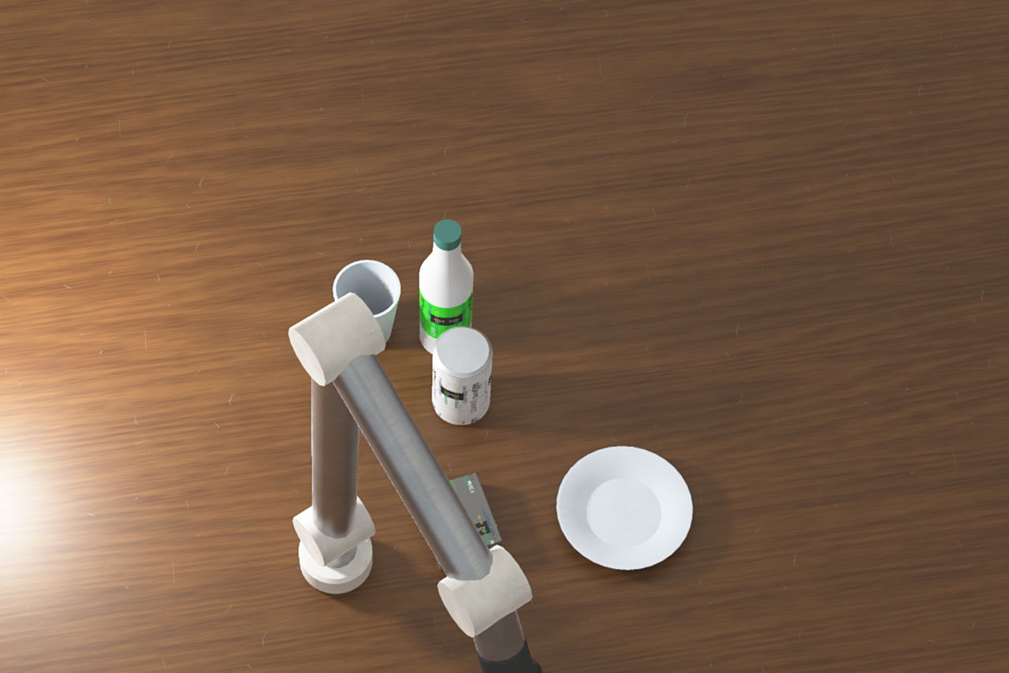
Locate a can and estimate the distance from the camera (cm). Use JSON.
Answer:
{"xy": [462, 375], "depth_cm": 280.9}

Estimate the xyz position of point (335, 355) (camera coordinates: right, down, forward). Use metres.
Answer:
(-0.153, 0.017, 2.306)

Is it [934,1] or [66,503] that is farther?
[934,1]

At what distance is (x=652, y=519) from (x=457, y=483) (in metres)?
0.223

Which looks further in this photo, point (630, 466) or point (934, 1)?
point (934, 1)

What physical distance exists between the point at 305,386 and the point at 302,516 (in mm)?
249

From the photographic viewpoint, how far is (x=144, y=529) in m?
2.838

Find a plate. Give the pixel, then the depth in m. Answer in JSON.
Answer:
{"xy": [624, 507], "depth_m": 2.865}

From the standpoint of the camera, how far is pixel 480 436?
2.908 metres

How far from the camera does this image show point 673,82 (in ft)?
10.352

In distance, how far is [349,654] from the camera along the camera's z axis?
9.099 feet

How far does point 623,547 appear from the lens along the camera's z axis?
111.87 inches

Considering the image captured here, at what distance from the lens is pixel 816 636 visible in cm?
280.1

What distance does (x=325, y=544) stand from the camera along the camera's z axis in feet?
8.893

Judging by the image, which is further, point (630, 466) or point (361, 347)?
point (630, 466)

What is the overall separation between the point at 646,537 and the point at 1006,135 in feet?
2.352

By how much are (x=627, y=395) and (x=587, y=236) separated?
0.717 ft

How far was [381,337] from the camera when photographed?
7.626ft

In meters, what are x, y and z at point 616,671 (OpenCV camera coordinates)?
(0.122, 0.365, 2.773)
